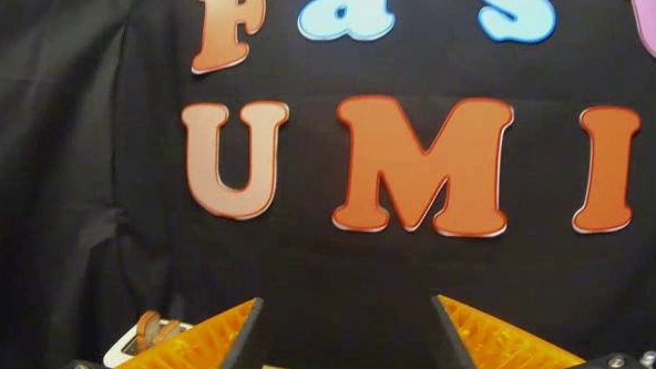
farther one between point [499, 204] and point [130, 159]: point [130, 159]
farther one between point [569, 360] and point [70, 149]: point [70, 149]
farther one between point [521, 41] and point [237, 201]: point [237, 201]
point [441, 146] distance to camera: 65 cm
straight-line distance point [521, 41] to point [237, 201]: 71 cm
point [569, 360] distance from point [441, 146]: 60 cm
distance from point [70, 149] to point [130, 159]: 17 cm
